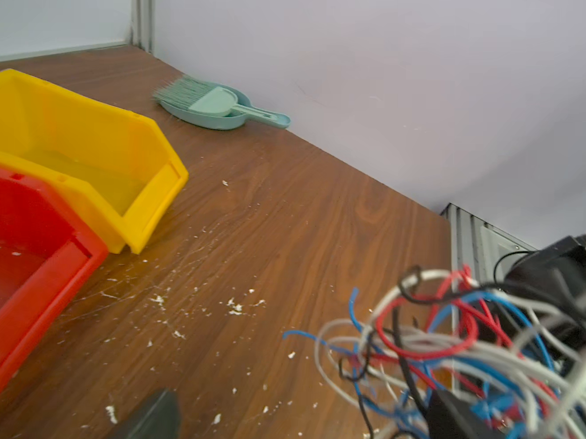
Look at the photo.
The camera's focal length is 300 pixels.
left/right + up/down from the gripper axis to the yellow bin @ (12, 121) 28.6 cm to the left, 4.2 cm up
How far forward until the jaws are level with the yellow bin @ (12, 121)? About 24.9 cm
